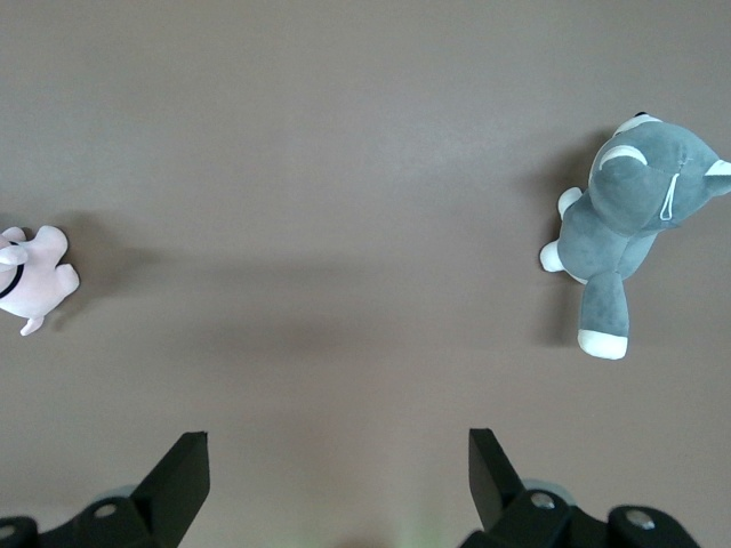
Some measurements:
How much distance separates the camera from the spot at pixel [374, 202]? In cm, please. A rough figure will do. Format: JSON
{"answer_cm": 59}
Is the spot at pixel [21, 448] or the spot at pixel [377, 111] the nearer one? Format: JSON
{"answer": "spot at pixel [377, 111]"}
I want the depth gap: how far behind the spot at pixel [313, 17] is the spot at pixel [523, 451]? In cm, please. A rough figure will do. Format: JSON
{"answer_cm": 10}
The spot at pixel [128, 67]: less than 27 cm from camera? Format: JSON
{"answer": false}
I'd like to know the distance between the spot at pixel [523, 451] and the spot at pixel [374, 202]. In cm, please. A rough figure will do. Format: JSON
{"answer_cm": 42}
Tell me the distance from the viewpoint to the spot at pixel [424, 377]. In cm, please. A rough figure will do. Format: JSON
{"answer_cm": 63}
